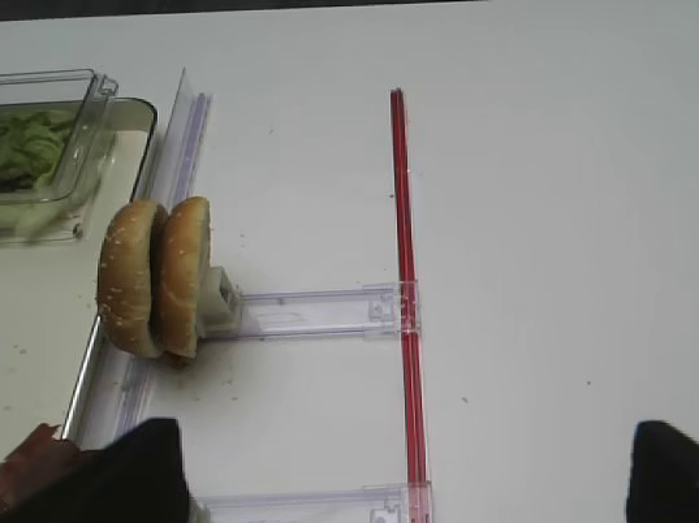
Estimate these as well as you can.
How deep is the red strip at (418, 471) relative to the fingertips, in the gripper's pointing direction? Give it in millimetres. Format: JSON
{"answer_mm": 186}

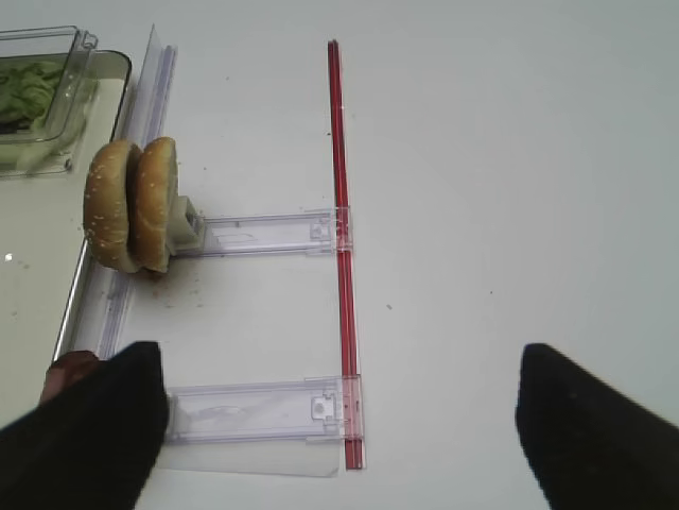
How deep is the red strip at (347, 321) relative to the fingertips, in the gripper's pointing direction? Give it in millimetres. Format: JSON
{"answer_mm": 216}

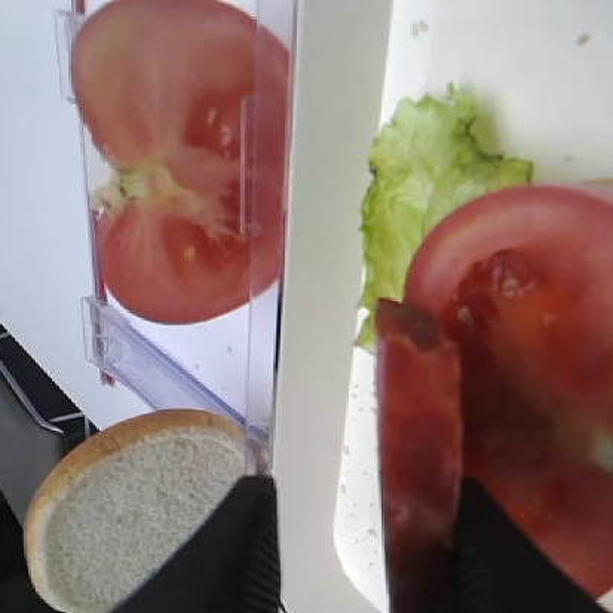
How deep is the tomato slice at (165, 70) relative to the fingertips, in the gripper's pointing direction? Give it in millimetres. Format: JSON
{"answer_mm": 105}

